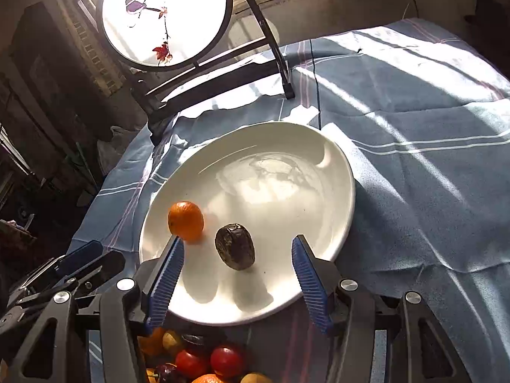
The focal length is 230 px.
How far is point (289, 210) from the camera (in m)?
0.24
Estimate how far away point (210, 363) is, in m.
0.15
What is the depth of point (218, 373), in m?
0.14
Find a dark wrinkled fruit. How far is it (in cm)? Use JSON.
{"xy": [235, 245], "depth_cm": 19.5}
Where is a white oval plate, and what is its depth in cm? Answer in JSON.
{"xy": [313, 225], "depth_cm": 20.9}
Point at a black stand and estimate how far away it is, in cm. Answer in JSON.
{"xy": [176, 19], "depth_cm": 38.5}
